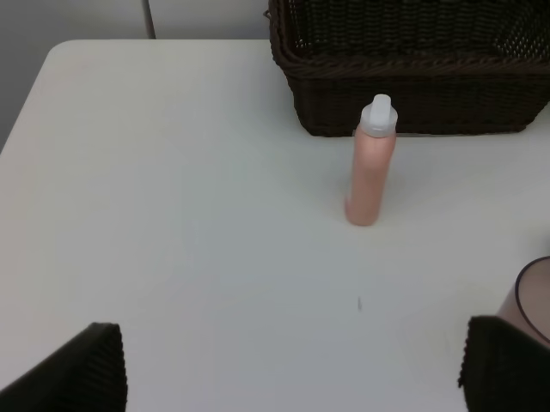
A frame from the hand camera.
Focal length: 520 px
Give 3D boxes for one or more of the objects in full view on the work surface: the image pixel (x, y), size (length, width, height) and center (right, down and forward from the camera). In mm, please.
1. pink bottle: [375, 135], [30, 28, 120], [77, -30, 427] mm

